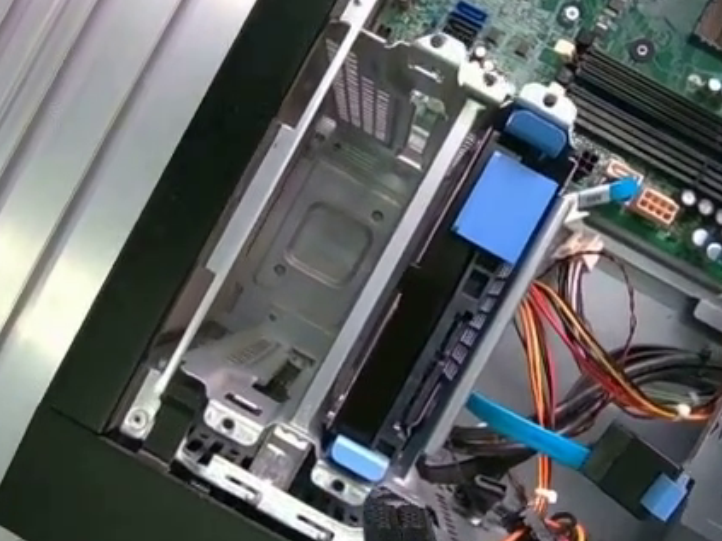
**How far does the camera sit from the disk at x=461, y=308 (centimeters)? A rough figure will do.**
~20 cm

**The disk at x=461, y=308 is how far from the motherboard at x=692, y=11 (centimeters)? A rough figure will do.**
~23 cm

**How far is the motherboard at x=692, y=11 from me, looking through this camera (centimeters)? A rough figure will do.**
~33 cm

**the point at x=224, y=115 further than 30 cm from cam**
no

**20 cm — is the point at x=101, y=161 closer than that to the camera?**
no

